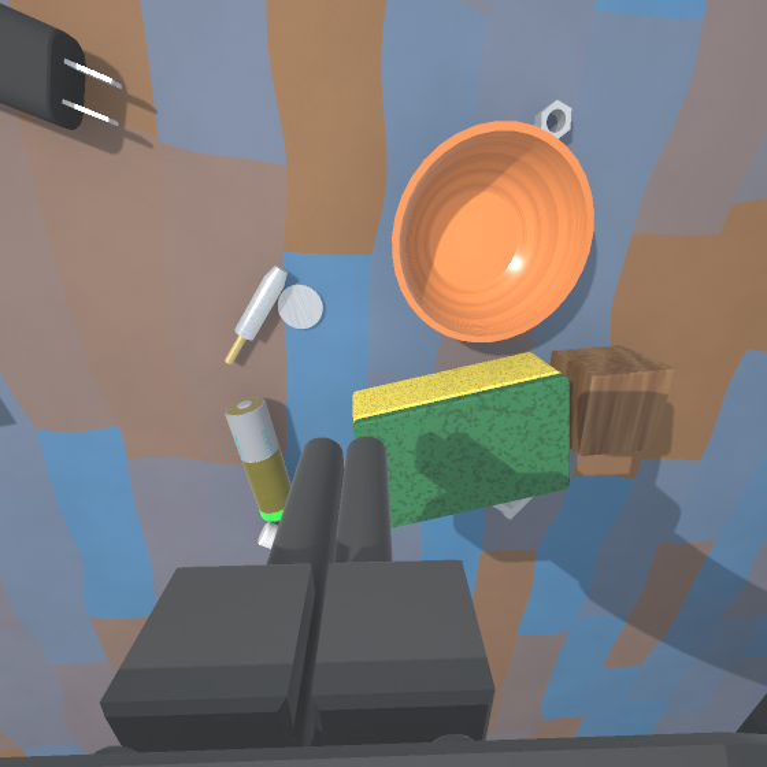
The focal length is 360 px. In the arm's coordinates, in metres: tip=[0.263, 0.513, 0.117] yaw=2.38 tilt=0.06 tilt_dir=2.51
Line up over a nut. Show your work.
Nut: pixel (560, 117)
Spot straight below the gripper: (348, 361)
Offset right in the image ≈ 0.097 m
Offset up in the image ≈ 0.108 m
Image right, in the arm's axes = (cos(yaw), sin(yaw)) = (cos(2.38), sin(2.38)) = (-0.724, 0.690)
Image up, in the arm's axes = (-sin(yaw), cos(yaw)) = (-0.690, -0.724)
Move = offset right × image right + offset up × image up = 0.097 × (-0.724, 0.690) + 0.108 × (-0.690, -0.724) = (-0.145, -0.011) m
Target = tip + move = (0.263, 0.513) + (-0.145, -0.011) = (0.118, 0.502) m
Distance to move = √((-0.145)² + (-0.011)²) = 0.145 m
Lined up already (within 0.02 m)? 0.145 ≥ 0.02, so no
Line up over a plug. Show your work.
Plug: pixel (258, 308)
Spot straight below the gripper: (348, 361)
Offset right in the image ≈ -0.041 m
Offset up in the image ≈ 0.031 m
Image right, in the arm's axes = (cos(yaw), sin(yaw)) = (cos(2.38), sin(2.38)) = (-0.724, 0.690)
Image up, in the arm's axes = (-sin(yaw), cos(yaw)) = (-0.690, -0.724)
Move = offset right × image right + offset up × image up = -0.041 × (-0.724, 0.690) + 0.031 × (-0.690, -0.724) = (0.008, -0.051) m
Target = tip + move = (0.263, 0.513) + (0.008, -0.051) = (0.271, 0.462) m
Distance to move = √(0.008² + (-0.051)²) = 0.052 m
Lined up already (within 0.02 m)? 0.052 ≥ 0.02, so no
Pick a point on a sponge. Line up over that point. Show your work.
Sponge: pixel (470, 436)
Spot straight below the gripper: (348, 361)
Offset right in the image ≈ 0.057 m
Offset up in the image ≈ -0.027 m
Image right, in the arm's axes = (cos(yaw), sin(yaw)) = (cos(2.38), sin(2.38)) = (-0.724, 0.690)
Image up, in the arm's axes = (-sin(yaw), cos(yaw)) = (-0.690, -0.724)
Move = offset right × image right + offset up × image up = 0.057 × (-0.724, 0.690) + (-0.027) × (-0.690, -0.724) = (-0.023, 0.059) m
Target = tip + move = (0.263, 0.513) + (-0.023, 0.059) = (0.240, 0.572) m
Distance to move = √((-0.023)² + 0.059²) = 0.063 m
Lined up already (within 0.02 m)? 0.063 ≥ 0.02, so no
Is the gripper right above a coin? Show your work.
Coin: pixel (300, 306)
Spot straight below the gripper: (348, 361)
Offset right in the image ≈ -0.022 m
Offset up in the image ≈ 0.030 m
Image right, in the arm's axes = (cos(yaw), sin(yaw)) = (cos(2.38), sin(2.38)) = (-0.724, 0.690)
Image up, in the arm's axes = (-sin(yaw), cos(yaw)) = (-0.690, -0.724)
Move = offset right × image right + offset up × image up = -0.022 × (-0.724, 0.690) + 0.030 × (-0.690, -0.724) = (-0.005, -0.037) m
Target = tip + move = (0.263, 0.513) + (-0.005, -0.037) = (0.258, 0.476) m
Distance to move = √((-0.005)² + (-0.037)²) = 0.037 m
Lined up (within 0.02 m)? 0.037 ≥ 0.02, so no
